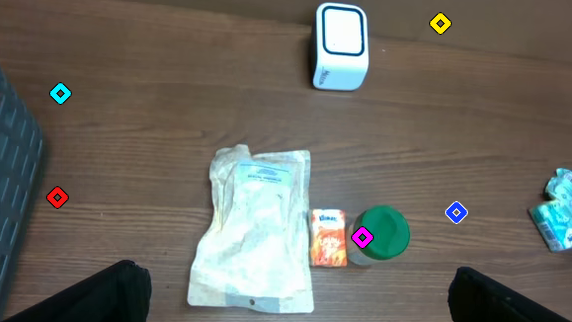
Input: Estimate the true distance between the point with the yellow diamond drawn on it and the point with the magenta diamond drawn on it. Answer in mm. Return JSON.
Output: {"value_mm": 484}
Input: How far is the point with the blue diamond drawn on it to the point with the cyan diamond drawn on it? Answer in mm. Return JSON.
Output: {"value_mm": 643}
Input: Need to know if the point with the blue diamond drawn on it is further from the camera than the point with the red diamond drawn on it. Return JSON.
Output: {"value": true}
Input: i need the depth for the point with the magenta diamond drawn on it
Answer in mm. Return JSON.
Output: {"value_mm": 384}
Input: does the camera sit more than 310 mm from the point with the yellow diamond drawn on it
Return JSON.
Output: {"value": true}
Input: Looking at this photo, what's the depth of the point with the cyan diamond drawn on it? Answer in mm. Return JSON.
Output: {"value_mm": 487}
